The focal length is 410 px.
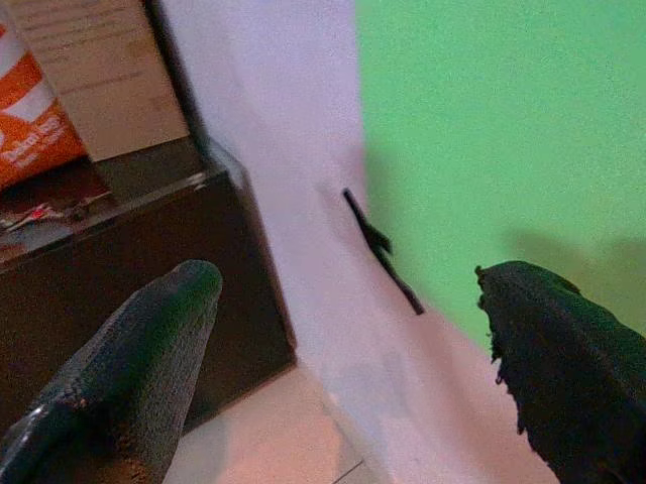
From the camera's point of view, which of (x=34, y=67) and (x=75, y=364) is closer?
(x=75, y=364)

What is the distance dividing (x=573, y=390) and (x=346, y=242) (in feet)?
1.045

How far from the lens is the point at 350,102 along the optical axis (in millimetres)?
274

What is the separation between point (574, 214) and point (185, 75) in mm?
637

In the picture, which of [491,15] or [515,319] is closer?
[515,319]

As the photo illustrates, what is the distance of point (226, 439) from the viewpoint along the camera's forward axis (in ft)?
2.682

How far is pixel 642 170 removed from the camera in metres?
0.134

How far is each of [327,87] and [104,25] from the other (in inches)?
18.20

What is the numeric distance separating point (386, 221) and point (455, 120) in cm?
11.7

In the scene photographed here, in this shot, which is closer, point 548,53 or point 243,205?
point 548,53

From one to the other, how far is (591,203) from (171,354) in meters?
0.154

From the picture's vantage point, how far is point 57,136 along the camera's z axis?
0.642 m

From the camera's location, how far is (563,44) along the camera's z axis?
13.9 centimetres

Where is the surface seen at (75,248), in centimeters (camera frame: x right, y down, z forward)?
(-31.5, 1.5, 52.3)

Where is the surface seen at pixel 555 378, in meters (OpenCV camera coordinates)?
(0.042, 0.026, 0.074)

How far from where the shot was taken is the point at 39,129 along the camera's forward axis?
24.55 inches

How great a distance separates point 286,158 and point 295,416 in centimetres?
59.4

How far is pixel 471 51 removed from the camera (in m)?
0.172

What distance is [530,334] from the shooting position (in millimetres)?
81

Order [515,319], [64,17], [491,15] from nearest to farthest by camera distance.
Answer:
[515,319]
[491,15]
[64,17]

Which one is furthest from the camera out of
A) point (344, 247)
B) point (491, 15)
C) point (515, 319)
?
point (344, 247)

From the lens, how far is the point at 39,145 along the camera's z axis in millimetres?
633

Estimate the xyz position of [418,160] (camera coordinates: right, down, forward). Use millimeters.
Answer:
(56, -44, 238)
